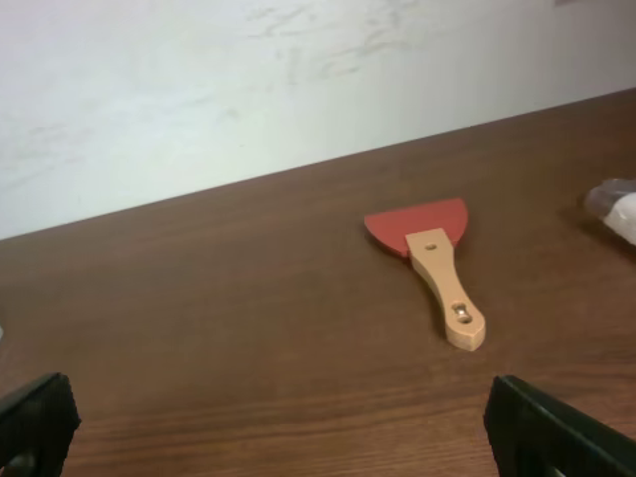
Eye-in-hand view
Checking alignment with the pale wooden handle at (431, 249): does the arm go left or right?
Easy: right.
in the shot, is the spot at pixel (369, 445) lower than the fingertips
Yes.
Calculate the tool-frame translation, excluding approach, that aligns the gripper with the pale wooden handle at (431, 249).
Move the gripper 13.1 cm right and 9.2 cm down.
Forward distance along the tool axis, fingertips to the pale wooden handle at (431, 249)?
About 26.0 cm.
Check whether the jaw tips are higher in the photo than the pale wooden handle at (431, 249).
No.
